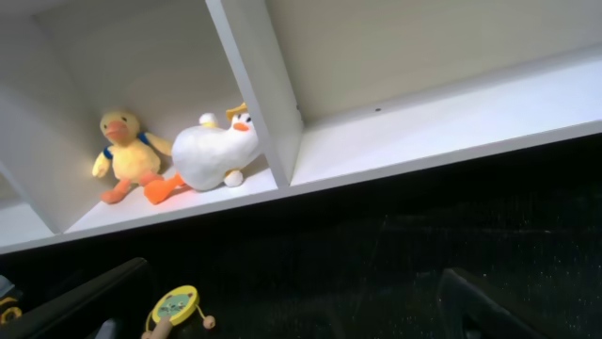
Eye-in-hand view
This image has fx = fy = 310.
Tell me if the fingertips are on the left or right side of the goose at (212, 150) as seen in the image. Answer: Right
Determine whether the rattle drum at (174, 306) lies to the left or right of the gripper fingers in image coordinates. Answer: Left
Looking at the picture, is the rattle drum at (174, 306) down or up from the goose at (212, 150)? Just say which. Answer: Down
